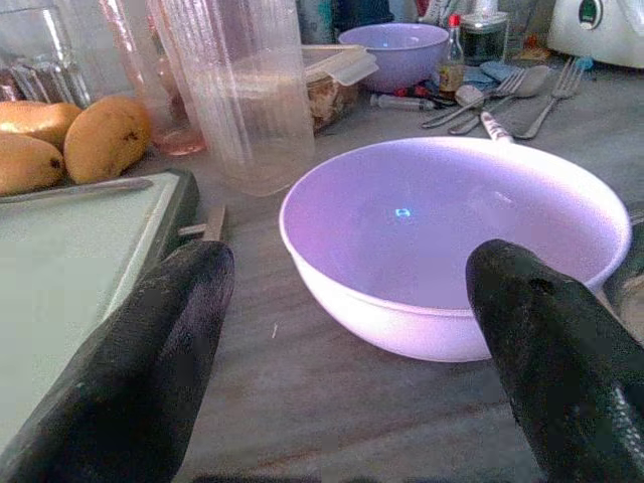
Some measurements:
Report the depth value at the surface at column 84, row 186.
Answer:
~333 mm
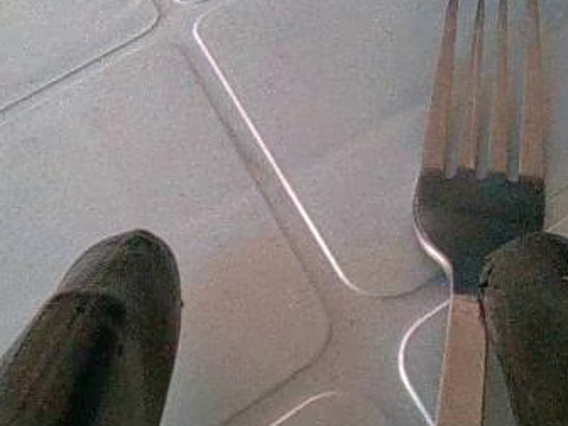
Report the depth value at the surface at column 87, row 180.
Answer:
~146 mm
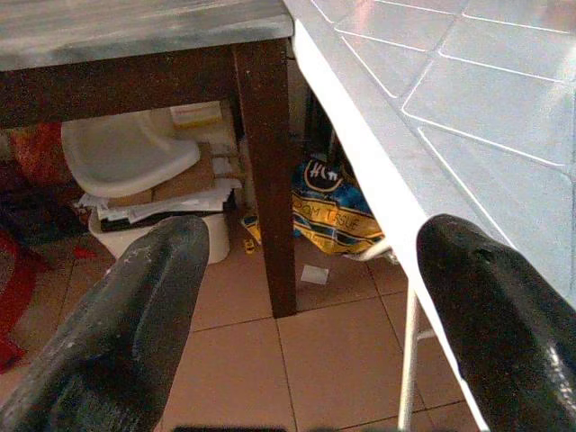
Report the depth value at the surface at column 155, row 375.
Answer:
~68 mm
